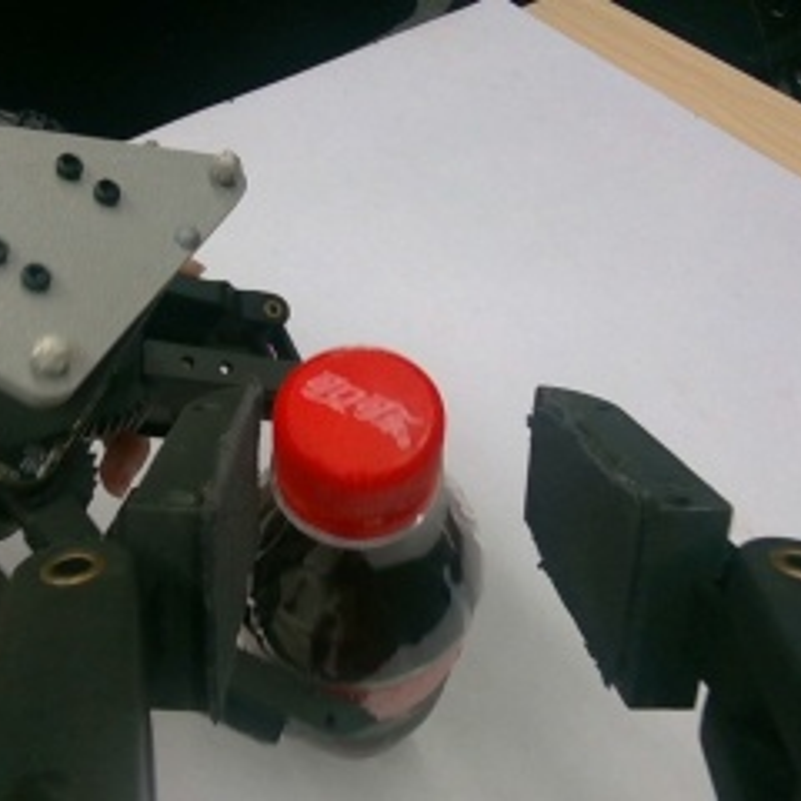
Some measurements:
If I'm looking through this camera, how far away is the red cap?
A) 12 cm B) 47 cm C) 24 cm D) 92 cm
A
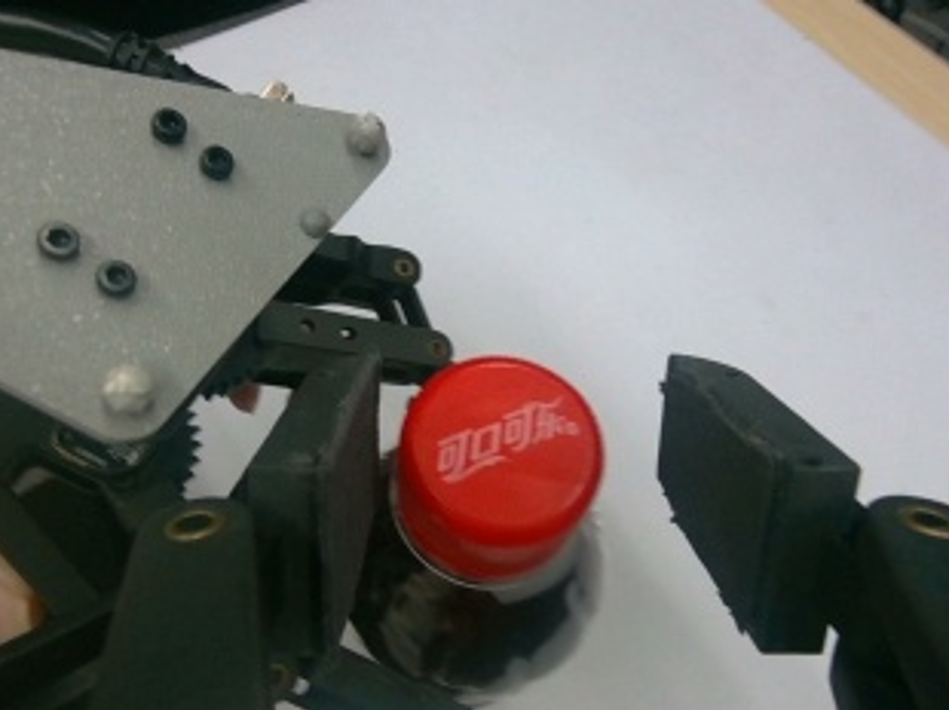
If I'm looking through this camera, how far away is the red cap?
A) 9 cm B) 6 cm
A
